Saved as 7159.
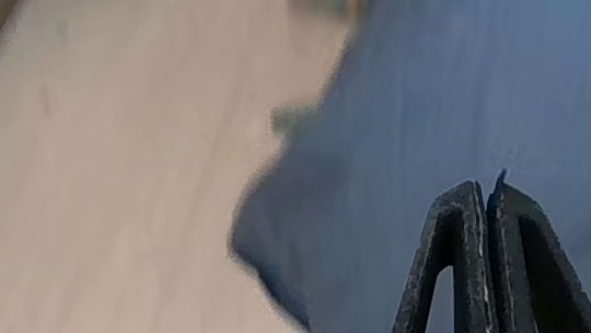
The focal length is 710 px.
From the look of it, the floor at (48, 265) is 102.8 cm from the camera.
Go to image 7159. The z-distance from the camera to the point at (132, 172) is 109.5 cm.
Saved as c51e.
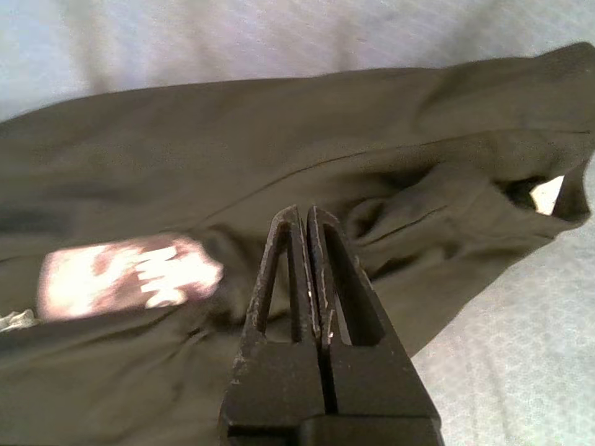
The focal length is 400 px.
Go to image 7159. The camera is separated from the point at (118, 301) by 98.5 cm.
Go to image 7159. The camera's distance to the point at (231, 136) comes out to 111.0 cm.
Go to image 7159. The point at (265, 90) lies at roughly 115.0 cm from the camera.
